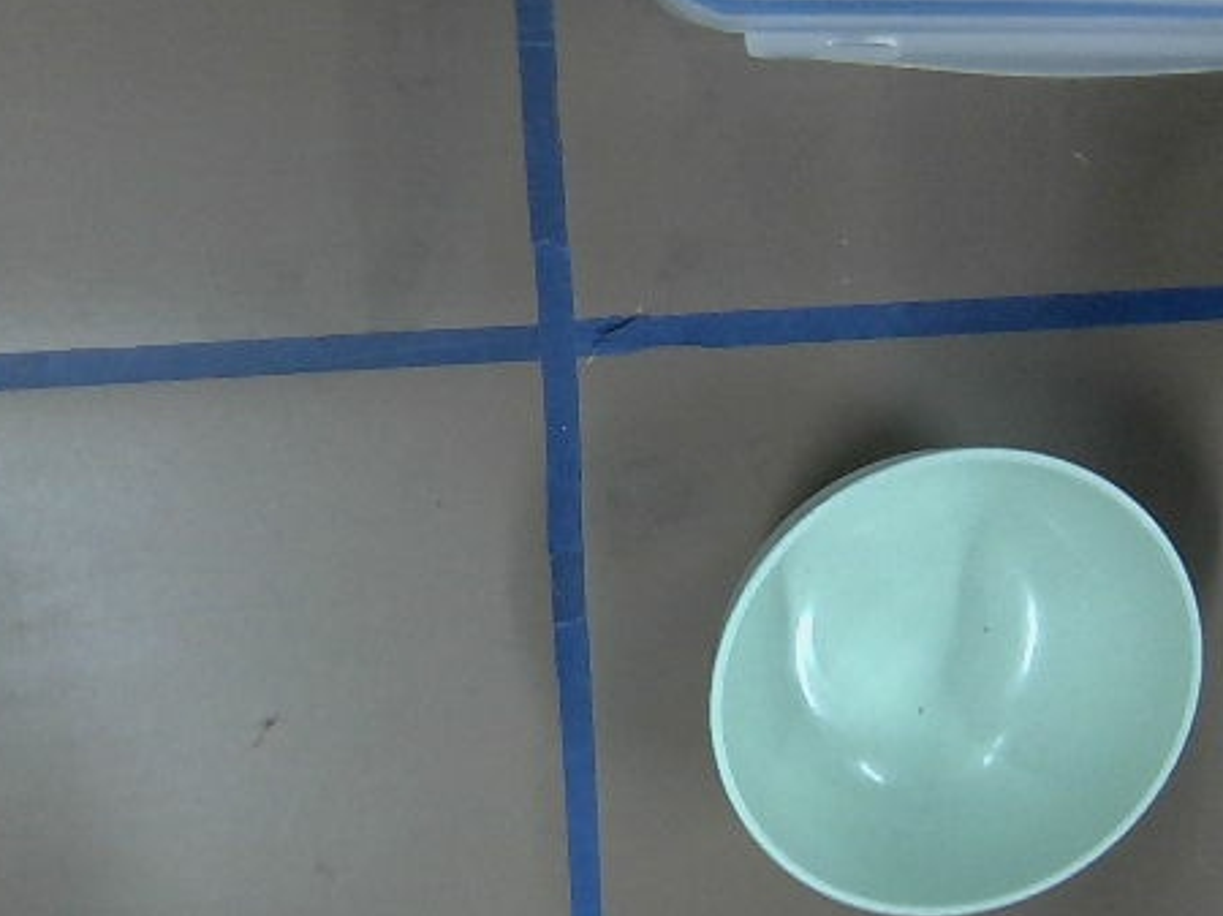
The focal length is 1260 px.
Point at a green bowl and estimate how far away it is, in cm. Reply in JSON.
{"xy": [955, 678], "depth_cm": 39.3}
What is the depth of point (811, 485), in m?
0.37
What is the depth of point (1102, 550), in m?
0.35
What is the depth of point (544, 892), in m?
0.41
